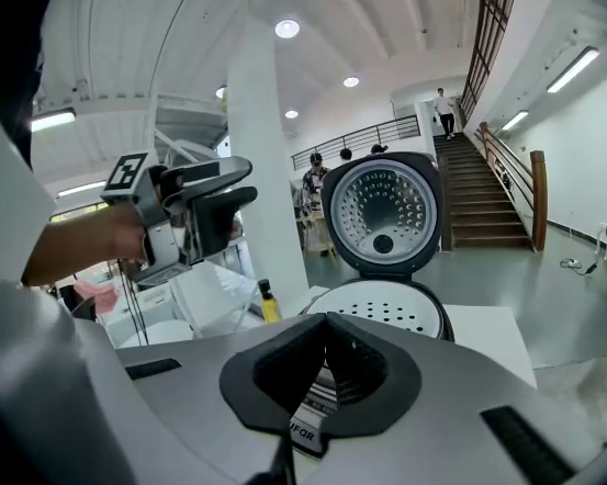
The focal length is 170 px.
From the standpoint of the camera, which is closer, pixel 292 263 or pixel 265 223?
pixel 265 223

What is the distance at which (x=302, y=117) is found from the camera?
6.594 metres

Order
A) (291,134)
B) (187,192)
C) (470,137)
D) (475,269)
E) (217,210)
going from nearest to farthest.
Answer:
(187,192)
(217,210)
(475,269)
(470,137)
(291,134)

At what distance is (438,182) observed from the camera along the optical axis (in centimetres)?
22.9

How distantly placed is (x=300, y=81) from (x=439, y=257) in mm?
7309

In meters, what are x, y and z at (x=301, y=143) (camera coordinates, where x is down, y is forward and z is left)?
(-4.699, 7.128, 0.202)

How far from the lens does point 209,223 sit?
8.19 inches

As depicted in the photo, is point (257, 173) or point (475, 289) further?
point (475, 289)

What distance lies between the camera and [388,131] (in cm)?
492.1

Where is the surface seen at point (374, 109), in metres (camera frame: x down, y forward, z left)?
(-5.181, 4.900, -2.618)

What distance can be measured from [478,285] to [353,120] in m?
7.010

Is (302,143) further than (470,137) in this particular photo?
Yes

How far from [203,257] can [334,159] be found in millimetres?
7394

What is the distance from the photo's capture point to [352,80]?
397.6 cm

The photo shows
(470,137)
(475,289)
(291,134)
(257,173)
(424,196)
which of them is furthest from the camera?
(291,134)

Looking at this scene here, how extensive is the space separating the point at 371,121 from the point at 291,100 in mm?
3421

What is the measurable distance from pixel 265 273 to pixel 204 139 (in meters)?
1.240

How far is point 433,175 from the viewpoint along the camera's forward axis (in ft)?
0.752

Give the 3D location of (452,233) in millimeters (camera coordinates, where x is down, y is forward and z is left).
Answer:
(-115, 1879, -2201)

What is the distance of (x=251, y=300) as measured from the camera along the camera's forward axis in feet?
3.581

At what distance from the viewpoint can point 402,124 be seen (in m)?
4.539

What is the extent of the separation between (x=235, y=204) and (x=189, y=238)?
0.265 feet

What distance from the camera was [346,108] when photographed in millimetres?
5455
